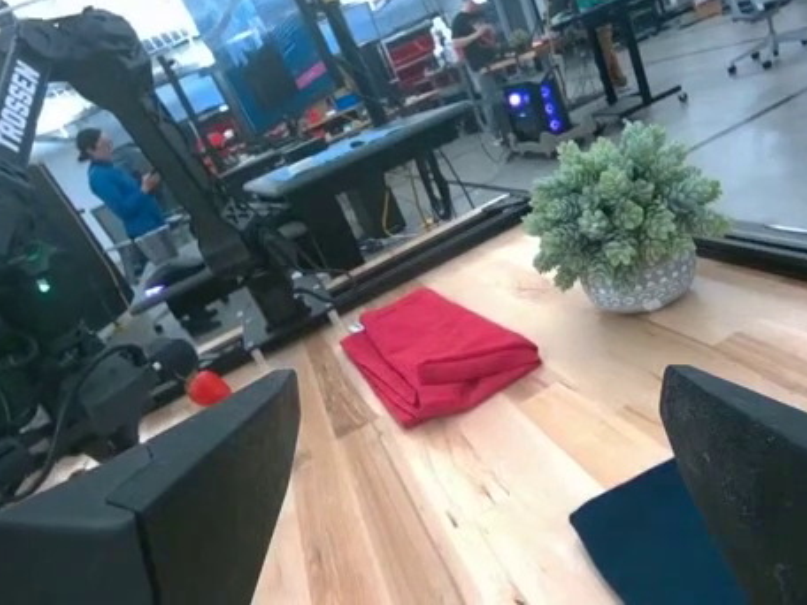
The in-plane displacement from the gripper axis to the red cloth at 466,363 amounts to 2.1 centimetres right and 16.3 centimetres down.
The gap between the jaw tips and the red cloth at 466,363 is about 35.7 centimetres.
